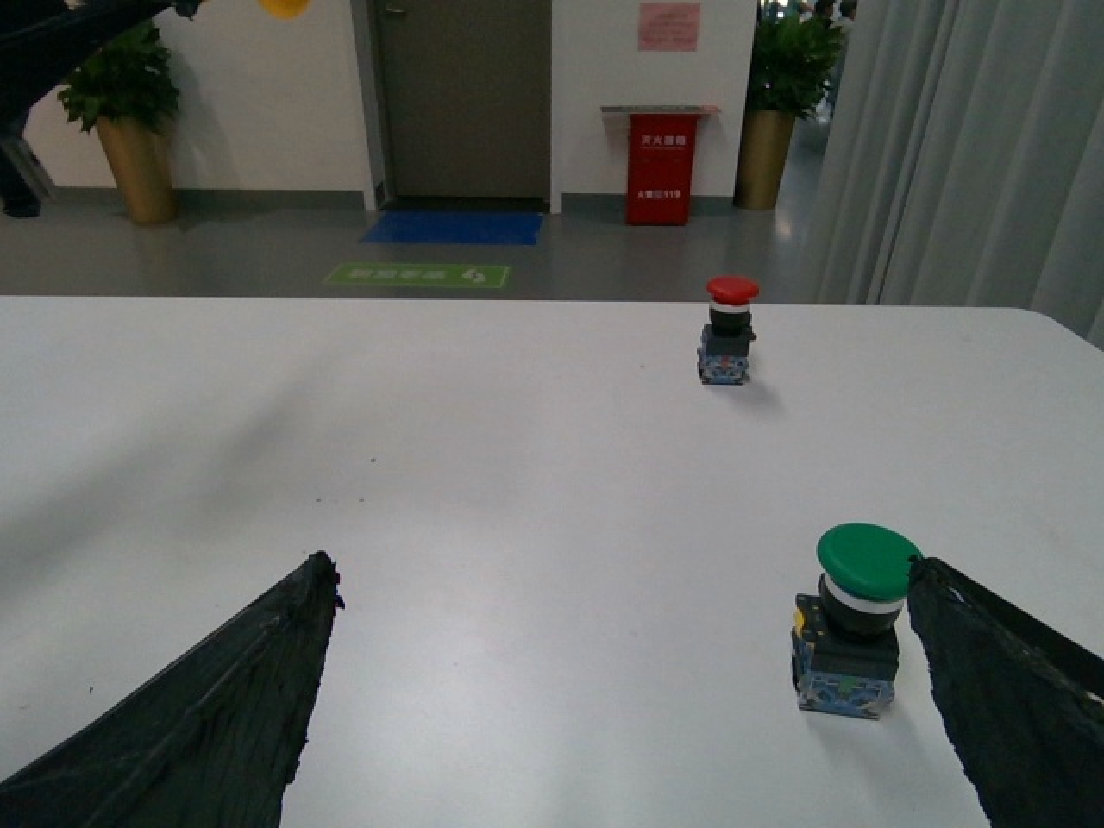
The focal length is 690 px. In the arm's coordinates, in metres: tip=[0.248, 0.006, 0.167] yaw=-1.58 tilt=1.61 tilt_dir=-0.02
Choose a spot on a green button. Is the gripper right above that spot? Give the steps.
Green button: pixel (859, 620)
Going straight down, the gripper lands: below the image
Gap right in the image ~ 0.096 m
Gap up in the image ~ 0.101 m
Image right, in the arm's axes = (cos(yaw), sin(yaw)) = (cos(-1.58), sin(-1.58)) = (-0.009, -1.000)
Image up, in the arm's axes = (-sin(yaw), cos(yaw)) = (1.000, -0.009)
Move = gap right * image right + gap up * image up = 0.096 * (-0.009, -1.000) + 0.101 * (1.000, -0.009) = (0.100, -0.097) m
Goal = tip + move = (0.248, 0.006) + (0.100, -0.097) = (0.348, -0.091) m
Length of the move = sqrt(0.100**2 + (-0.097)**2) = 0.139 m
Lined up (within 0.02 m)? 0.139 >= 0.02, so no
